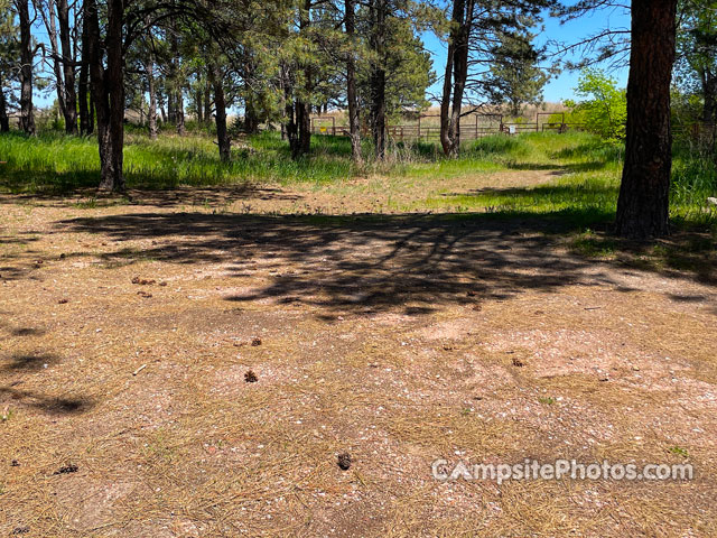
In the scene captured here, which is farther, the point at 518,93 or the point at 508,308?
the point at 518,93

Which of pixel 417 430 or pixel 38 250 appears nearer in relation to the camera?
pixel 417 430

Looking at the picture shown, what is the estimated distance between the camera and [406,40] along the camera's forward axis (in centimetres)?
1922

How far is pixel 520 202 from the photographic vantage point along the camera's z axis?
34.3 ft

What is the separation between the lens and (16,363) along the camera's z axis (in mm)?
3219

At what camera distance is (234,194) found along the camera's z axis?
11828 mm

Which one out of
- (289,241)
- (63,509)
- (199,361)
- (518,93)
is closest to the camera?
(63,509)

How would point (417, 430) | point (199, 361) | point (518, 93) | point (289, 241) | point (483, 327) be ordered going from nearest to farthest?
1. point (417, 430)
2. point (199, 361)
3. point (483, 327)
4. point (289, 241)
5. point (518, 93)

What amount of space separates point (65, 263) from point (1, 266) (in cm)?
53

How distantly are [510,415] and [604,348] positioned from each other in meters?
1.16

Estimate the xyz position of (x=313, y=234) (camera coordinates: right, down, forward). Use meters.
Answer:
(-0.59, -0.44, 7.23)

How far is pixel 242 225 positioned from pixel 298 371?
4959 millimetres

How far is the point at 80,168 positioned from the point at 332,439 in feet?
39.7

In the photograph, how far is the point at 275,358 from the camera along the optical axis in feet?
11.0

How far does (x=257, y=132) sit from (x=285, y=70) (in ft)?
46.0

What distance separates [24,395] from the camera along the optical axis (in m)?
2.89

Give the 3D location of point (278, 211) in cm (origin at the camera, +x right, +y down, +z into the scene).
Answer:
(-140, -101, 981)

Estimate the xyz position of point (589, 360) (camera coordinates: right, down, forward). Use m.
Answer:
(1.39, 0.55, 3.36)

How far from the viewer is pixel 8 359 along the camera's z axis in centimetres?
327

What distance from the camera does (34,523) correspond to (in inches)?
77.9

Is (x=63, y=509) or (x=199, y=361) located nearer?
(x=63, y=509)

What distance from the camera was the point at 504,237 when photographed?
6879mm

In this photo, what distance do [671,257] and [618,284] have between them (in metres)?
1.18
